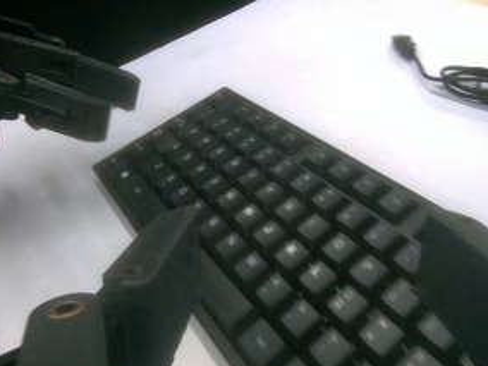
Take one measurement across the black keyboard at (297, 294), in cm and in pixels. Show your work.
Real span ~ 12.7 cm
Opposite edges: (219, 349), (429, 203)
Apparent span = sqrt((429 - 219)**2 + (349 - 203)**2) = 256 px
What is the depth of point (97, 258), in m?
0.237
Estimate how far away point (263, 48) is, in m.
0.403
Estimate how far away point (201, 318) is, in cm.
17.9
